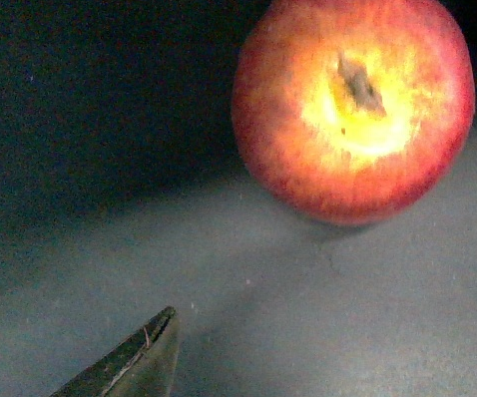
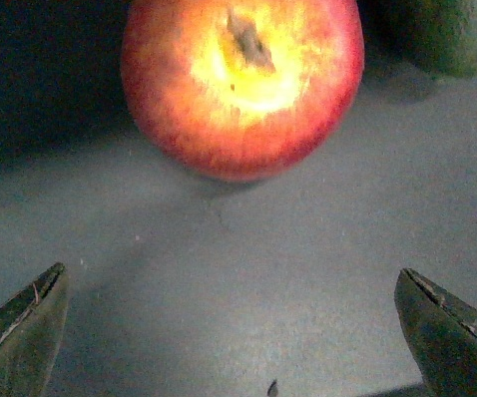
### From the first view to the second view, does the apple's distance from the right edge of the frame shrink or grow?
grow

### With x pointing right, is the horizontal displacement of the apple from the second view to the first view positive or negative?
positive

